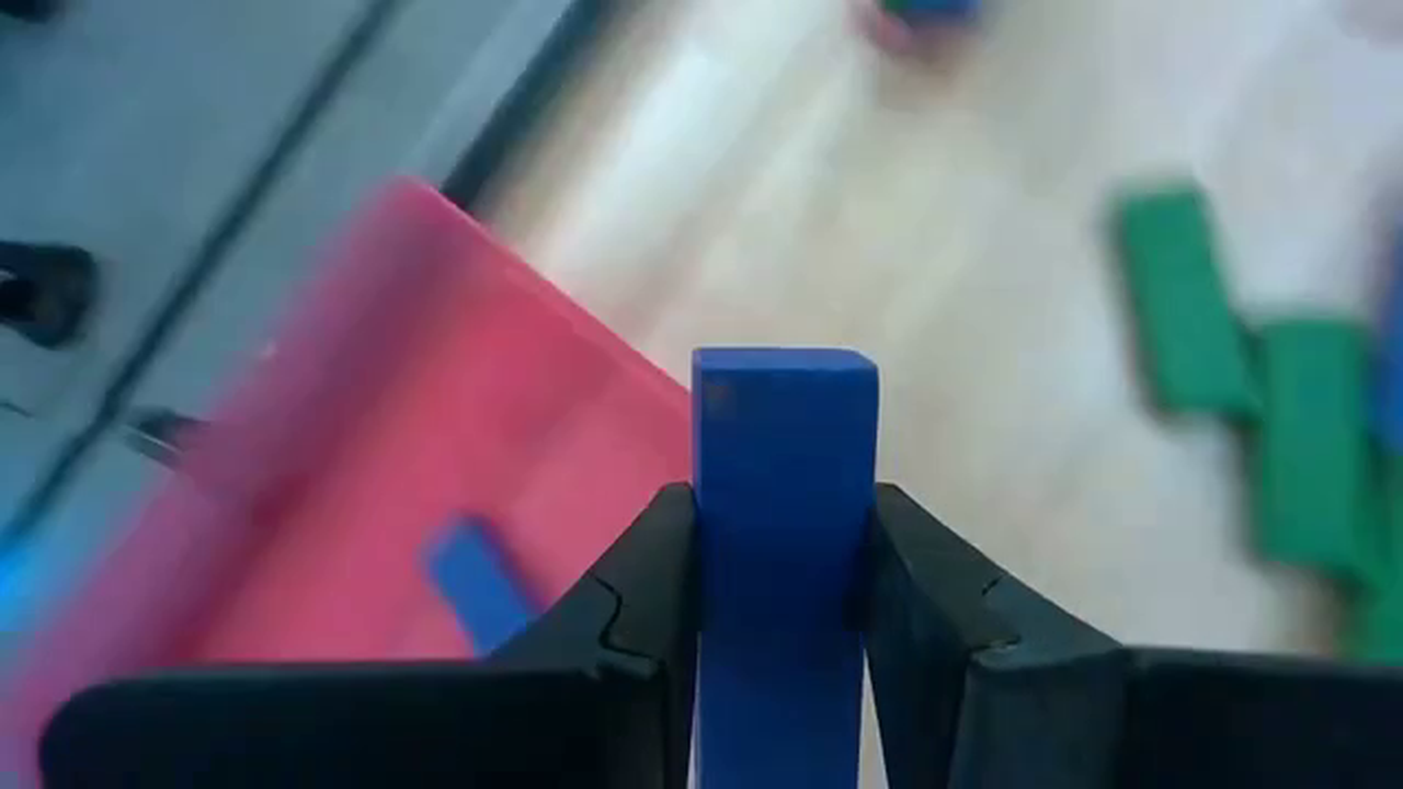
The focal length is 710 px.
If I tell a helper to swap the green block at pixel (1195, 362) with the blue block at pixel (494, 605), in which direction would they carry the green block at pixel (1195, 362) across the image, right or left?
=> Left
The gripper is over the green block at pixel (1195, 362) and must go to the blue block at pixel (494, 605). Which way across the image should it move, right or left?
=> Left
